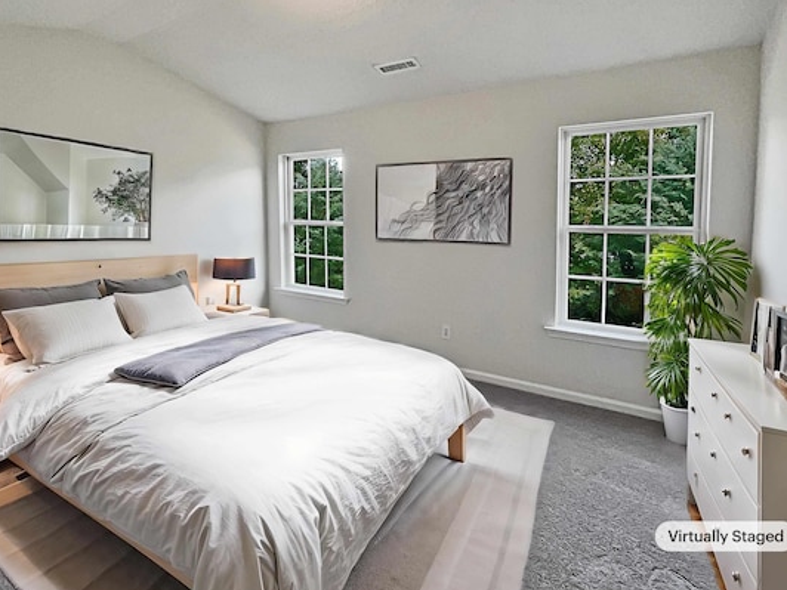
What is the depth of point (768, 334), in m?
2.172
